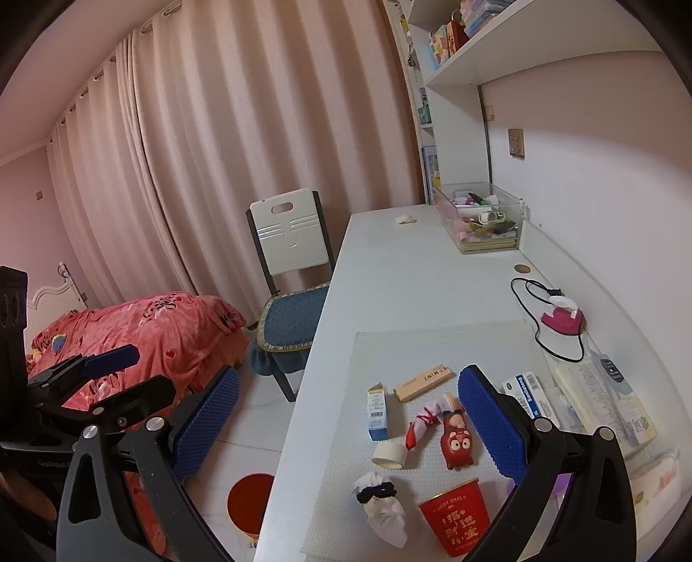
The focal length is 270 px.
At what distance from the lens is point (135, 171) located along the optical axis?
3.971 ft

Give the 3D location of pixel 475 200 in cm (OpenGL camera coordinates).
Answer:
(46.1, 32.6, -82.0)

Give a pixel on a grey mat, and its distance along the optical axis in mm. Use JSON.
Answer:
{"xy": [432, 350], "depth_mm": 449}

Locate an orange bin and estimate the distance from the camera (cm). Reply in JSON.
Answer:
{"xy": [250, 503], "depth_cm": 63.5}

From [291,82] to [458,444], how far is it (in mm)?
1460

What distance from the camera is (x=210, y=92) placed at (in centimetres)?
100.4

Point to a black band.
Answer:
[375,493]

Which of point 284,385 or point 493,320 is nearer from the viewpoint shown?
point 493,320

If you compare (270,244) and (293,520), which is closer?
(293,520)

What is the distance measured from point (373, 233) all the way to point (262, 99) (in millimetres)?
918

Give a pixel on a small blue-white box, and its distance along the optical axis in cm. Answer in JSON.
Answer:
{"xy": [377, 410], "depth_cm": 33.4}

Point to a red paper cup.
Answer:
[454, 521]

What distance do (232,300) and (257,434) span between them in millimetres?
938

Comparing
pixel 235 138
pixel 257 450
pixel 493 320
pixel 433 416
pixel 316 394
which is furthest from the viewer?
pixel 235 138

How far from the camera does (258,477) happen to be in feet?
2.121

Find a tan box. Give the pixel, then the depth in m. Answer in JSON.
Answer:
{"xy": [423, 382], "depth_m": 0.381}

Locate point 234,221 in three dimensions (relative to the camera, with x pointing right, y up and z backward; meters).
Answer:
(-0.655, 0.423, -1.448)

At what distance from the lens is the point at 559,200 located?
1.432ft

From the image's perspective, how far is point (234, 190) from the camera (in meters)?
1.340

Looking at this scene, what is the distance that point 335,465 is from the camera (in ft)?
1.008

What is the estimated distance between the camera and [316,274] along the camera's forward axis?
5.038 feet

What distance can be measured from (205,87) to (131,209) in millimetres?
1008

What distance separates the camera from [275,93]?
1023 mm
